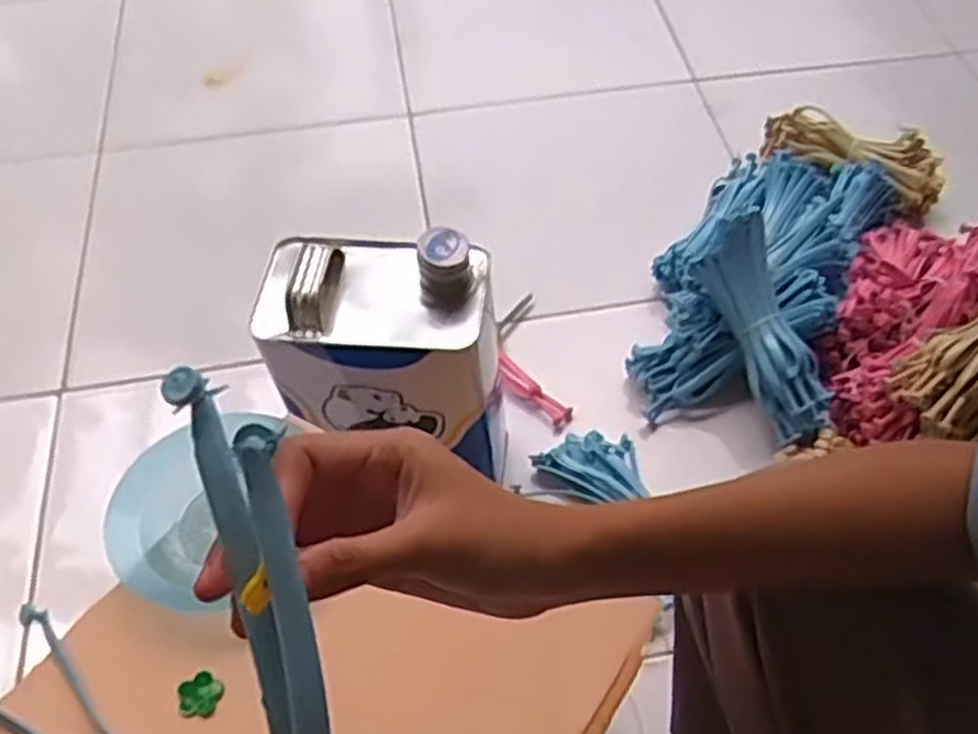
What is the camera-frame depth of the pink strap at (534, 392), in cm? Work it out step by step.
Edge pixels: (498, 361), (570, 423)
Physical span parallel to the image plane ≈ 9.7 cm
Span in the image = √((570 − 498)² + (423 − 361)²) = 95 px
Focal length ≈ 850 px
Depth = focal length × physical span ÷ span in the image = 850 × 9.7 ÷ 95 = 86.8 cm
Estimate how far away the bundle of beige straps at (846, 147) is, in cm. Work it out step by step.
Edge pixels: (768, 117), (943, 189)
Physical span parallel to the image plane ≈ 22.9 cm
Span in the image = √((943 − 768)² + (189 − 117)²) = 189 px
Depth = focal length × physical span ÷ span in the image = 850 × 22.9 ÷ 189 = 103.0 cm
